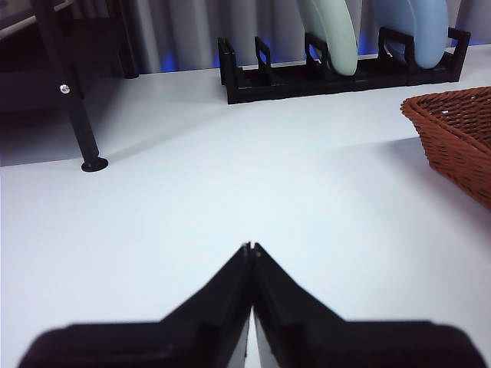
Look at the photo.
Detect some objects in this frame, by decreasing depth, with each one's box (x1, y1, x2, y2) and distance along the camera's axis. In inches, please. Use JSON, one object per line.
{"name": "gray curtain", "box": [72, 0, 491, 73], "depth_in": 28.3}
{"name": "light blue plate", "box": [374, 0, 449, 69], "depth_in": 20.3}
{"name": "black metal shelf rack", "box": [0, 0, 138, 172], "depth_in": 12.8}
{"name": "brown wicker basket", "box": [401, 87, 491, 209], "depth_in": 12.1}

